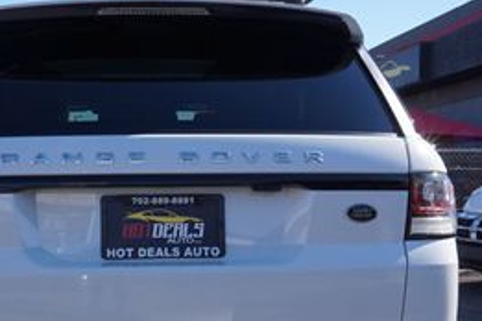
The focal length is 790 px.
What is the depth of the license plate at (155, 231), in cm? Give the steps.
Opposite edges: (100, 228), (225, 226)
True size ≈ 31.6 cm
Size in the image = √((225 − 100)² + (228 − 226)²) = 125 px
Distance = focal length × true size / size in the image = 790 × 31.6 / 125 = 199.7 cm
